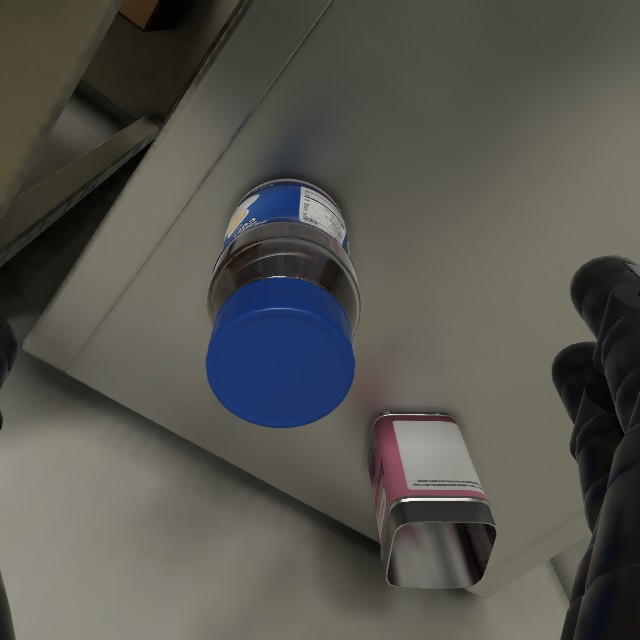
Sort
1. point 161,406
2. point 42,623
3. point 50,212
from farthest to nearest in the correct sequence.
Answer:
point 50,212 > point 161,406 > point 42,623

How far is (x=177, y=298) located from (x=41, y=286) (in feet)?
0.664

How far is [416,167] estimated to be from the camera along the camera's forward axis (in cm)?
34.7

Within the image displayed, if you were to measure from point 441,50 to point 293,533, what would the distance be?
419mm

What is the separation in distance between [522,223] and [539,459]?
0.775 ft

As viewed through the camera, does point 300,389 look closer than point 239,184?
Yes

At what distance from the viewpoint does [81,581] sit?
1.108 feet

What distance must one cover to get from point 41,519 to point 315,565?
0.811 feet

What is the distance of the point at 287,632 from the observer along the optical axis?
415mm

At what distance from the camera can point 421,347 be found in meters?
0.419

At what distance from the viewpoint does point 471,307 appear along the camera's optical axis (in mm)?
402

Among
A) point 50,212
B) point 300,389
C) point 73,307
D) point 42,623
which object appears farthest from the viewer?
point 50,212

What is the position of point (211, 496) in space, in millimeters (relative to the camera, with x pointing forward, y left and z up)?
(462, 96, -156)

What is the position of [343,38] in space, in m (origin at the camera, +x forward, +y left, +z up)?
(0.308, -0.014, 0.165)

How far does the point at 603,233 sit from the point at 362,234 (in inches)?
6.81

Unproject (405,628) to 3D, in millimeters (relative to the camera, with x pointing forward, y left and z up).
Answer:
(508, -83, -299)

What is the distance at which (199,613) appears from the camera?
14.82 inches

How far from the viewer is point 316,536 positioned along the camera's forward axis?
516mm

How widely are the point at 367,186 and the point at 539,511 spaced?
14.79 inches

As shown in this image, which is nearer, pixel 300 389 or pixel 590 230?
pixel 300 389

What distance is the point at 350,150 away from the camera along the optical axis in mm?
341

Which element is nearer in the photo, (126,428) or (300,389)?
(300,389)

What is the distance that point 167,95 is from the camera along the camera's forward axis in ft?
3.009
